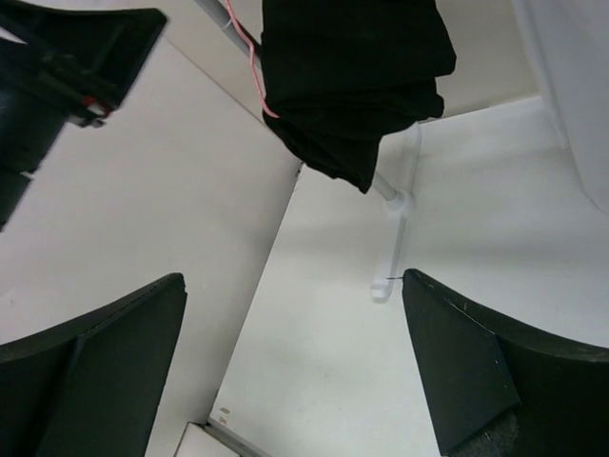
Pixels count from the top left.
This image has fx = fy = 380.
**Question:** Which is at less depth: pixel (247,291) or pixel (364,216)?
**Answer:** Pixel (364,216) is the nearer one.

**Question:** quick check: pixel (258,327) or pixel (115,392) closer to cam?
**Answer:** Going with pixel (115,392).

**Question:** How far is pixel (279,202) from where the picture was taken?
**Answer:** It's roughly 101.4 cm from the lens.

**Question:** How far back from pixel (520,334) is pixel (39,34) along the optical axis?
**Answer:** Roughly 15.9 cm.

